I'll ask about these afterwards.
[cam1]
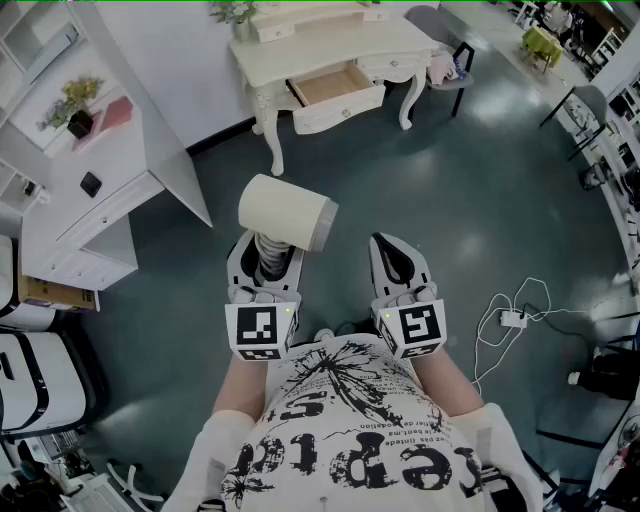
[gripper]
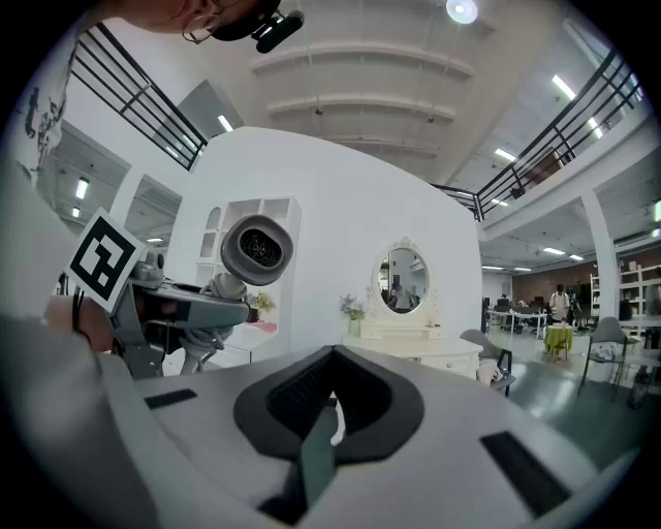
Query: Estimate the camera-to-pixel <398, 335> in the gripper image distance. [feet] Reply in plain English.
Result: Around 3.8 feet.
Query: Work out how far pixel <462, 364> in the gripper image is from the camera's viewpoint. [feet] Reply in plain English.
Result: Depth: 2.4 feet.
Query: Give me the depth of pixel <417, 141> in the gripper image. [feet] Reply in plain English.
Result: Its depth is about 11.8 feet.
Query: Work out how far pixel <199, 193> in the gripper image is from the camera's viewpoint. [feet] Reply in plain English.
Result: 5.5 feet, roughly.
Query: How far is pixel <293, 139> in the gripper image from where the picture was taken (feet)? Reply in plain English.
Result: Pixel <293, 139> in the gripper image sits about 5.4 feet away.
